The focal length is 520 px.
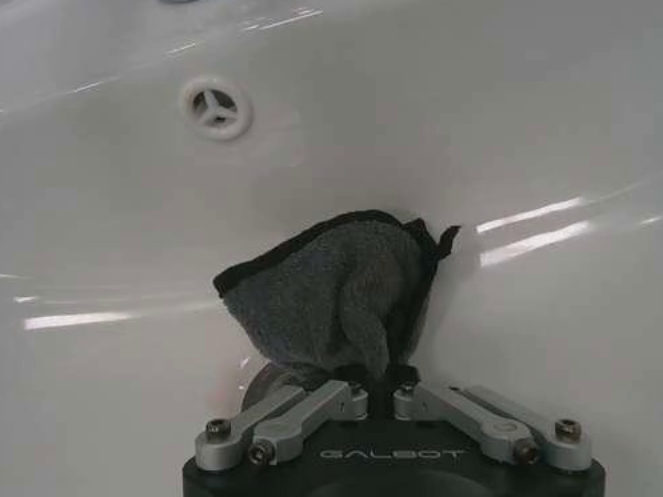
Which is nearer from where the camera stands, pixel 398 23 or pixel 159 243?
pixel 398 23

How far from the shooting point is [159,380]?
0.279m

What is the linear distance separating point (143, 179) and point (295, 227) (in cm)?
7.5

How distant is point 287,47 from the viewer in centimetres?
20.3

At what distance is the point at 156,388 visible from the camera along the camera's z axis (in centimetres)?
27.8

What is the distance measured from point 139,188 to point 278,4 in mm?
109

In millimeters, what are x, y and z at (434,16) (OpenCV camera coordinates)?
(37, -85, 189)

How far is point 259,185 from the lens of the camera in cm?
24.8

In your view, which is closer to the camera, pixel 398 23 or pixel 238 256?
pixel 398 23

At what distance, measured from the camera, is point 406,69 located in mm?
203

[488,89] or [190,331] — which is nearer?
[488,89]

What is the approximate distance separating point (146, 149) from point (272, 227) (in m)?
0.069

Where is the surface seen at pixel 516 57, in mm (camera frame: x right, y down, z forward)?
(70, -72, 195)

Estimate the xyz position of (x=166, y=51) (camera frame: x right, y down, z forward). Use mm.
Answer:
(-67, -81, 215)

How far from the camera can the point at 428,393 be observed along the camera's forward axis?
0.149 meters

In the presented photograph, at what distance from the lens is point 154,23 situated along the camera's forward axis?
0.739ft

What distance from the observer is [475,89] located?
0.205m

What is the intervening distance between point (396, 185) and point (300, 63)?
0.228ft

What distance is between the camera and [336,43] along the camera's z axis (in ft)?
0.655

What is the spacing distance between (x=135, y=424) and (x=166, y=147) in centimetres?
14.6

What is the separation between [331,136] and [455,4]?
0.236 feet
